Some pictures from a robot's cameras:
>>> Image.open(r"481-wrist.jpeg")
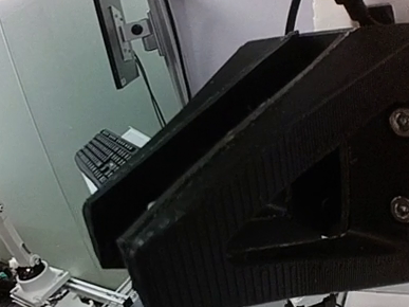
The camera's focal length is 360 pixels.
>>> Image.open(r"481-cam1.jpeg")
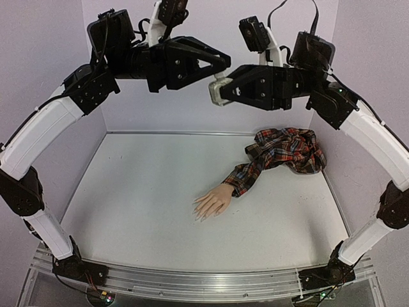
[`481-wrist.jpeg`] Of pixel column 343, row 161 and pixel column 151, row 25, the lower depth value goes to pixel column 343, row 161.
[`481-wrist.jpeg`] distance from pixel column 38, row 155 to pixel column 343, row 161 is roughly 1.805 metres
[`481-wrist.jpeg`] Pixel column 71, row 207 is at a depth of 1.715 metres.
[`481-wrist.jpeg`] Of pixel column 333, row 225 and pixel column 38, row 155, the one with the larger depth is pixel column 38, row 155.
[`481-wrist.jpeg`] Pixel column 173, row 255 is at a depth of 0.062 metres.
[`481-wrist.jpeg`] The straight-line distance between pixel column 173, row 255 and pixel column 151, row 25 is 0.705 metres.
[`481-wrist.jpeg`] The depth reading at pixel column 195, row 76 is 0.738 metres.
